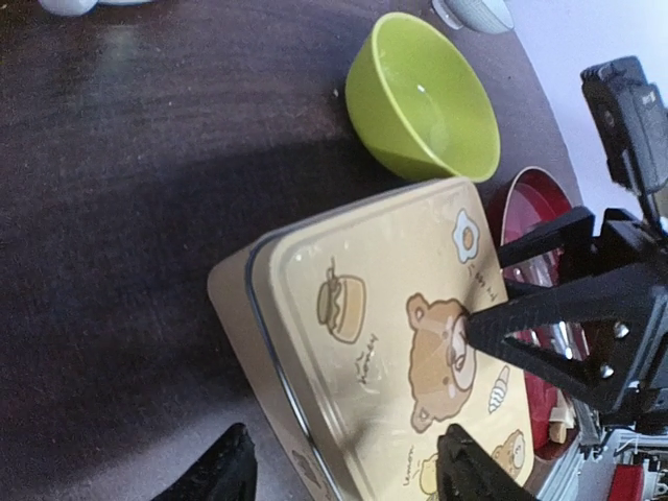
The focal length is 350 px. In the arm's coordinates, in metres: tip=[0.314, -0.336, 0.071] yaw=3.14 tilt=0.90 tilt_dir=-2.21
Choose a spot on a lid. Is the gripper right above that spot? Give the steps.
Lid: at (365, 289)
Spot straight below the gripper: (331, 438)
Gap right in the picture ≈ 0.008 m
Gap up in the picture ≈ 0.047 m
Picture right, in the arm's axes = (cos(yaw), sin(yaw)) = (cos(3.14), sin(3.14)) = (-1.000, 0.002)
Picture up, in the arm's axes = (-sin(yaw), cos(yaw)) = (-0.002, -1.000)
Move = gap right × picture right + gap up × picture up = 0.008 × (-1.000, 0.002) + 0.047 × (-0.002, -1.000) = (-0.008, -0.047) m
Target = tip + move = (0.314, -0.336) + (-0.008, -0.047) = (0.306, -0.383) m
Distance to move = √((-0.008)² + (-0.047)²) = 0.048 m
Lined up (within 0.02 m)? 0.048 ≥ 0.02, so no
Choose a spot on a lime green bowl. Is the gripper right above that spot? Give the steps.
Lime green bowl: at (421, 112)
Spot straight below the gripper: (331, 438)
Gap right in the picture ≈ 0.094 m
Gap up in the picture ≈ 0.184 m
Picture right, in the arm's axes = (cos(yaw), sin(yaw)) = (cos(3.14), sin(3.14)) = (-1.000, 0.002)
Picture up, in the arm's axes = (-sin(yaw), cos(yaw)) = (-0.002, -1.000)
Move = gap right × picture right + gap up × picture up = 0.094 × (-1.000, 0.002) + 0.184 × (-0.002, -1.000) = (-0.094, -0.184) m
Target = tip + move = (0.314, -0.336) + (-0.094, -0.184) = (0.220, -0.520) m
Distance to move = √((-0.094)² + (-0.184)²) = 0.207 m
Lined up (within 0.02 m)? 0.207 ≥ 0.02, so no
